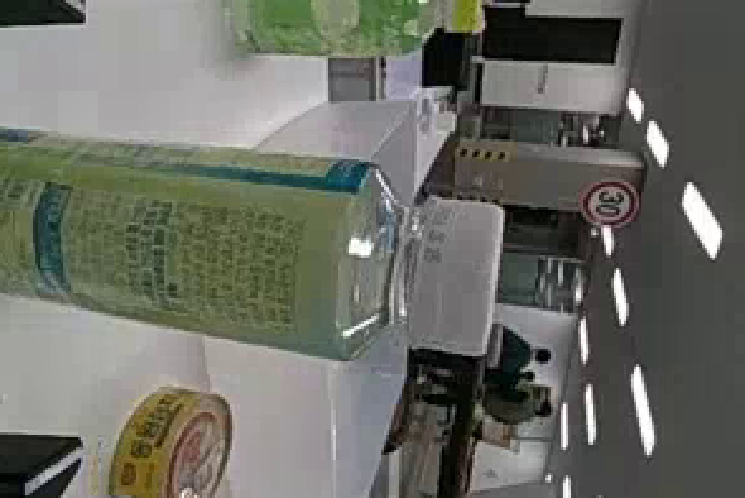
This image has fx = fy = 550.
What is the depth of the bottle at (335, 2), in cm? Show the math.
Physical size ≈ 12.9 cm
Endpoints: (228, 2), (443, 2)
Size in pixels = 443 − 228 = 215 px
Distance from the camera = focal length × physical size / size in pixels = 550 × 12.9 / 215 = 33.0 cm
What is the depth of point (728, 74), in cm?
468.7
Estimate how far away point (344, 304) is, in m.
0.13
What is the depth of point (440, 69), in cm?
148.4
